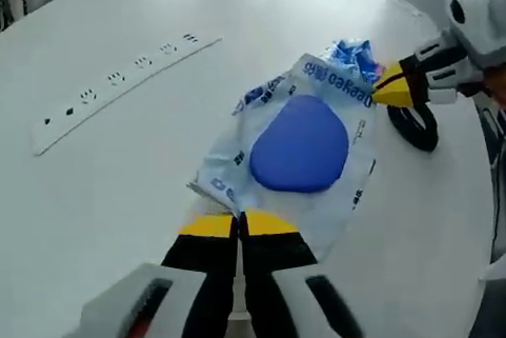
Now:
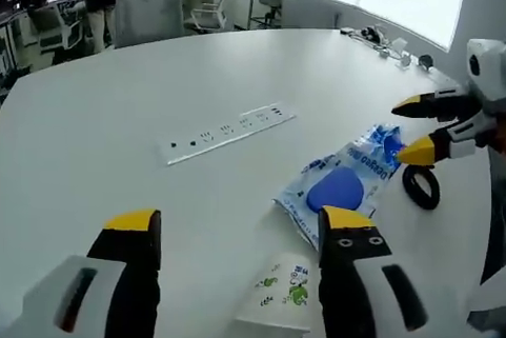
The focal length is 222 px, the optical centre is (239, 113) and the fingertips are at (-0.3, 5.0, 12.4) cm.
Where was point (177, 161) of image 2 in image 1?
[50, 145]
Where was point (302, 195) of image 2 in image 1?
[242, 160]
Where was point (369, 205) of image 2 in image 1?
[360, 155]
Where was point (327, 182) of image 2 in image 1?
[283, 125]
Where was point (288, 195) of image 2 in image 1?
[219, 165]
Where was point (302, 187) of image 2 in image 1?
[240, 145]
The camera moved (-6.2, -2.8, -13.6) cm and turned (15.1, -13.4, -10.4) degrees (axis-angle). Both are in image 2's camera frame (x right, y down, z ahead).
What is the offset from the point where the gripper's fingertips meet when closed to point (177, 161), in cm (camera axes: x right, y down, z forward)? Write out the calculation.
In image 1: (50, 145)
Lens distortion: too large to triangulate
Depth by eye ≈ 33.6 cm
Right of the camera ≈ -9.9 cm
Down from the camera ≈ 7.6 cm
Offset = (right, down, depth) − fingertips = (-9.9, 7.6, 33.6) − (-0.3, 5.0, 12.4) = (-9.6, 2.6, 21.2) cm
Between the fingers? no
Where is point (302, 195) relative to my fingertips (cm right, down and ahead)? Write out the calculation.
In image 1: (242, 160)
Lens distortion: too large to triangulate
Depth by eye ≈ 29.4 cm
Right of the camera ≈ 9.0 cm
Down from the camera ≈ 11.7 cm
Offset = (right, down, depth) − fingertips = (9.0, 11.7, 29.4) − (-0.3, 5.0, 12.4) = (9.3, 6.7, 17.0) cm
Between the fingers? no
